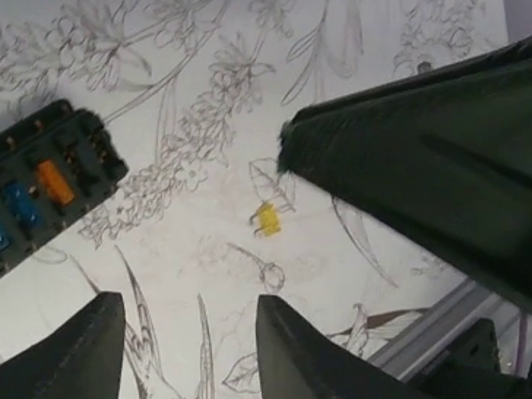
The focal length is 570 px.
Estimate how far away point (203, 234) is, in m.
0.333
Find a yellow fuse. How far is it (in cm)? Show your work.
Location: (50, 176)
Endpoints: (39, 162), (67, 204)
Span in pixels = √((67 - 39)² + (204 - 162)²) = 50 px
Real span ≈ 2.0 cm
Depth = focal length · real span / span in pixels = 570 · 2.0 / 50 = 22.8 cm
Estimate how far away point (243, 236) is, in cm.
35.2
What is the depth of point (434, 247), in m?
0.150
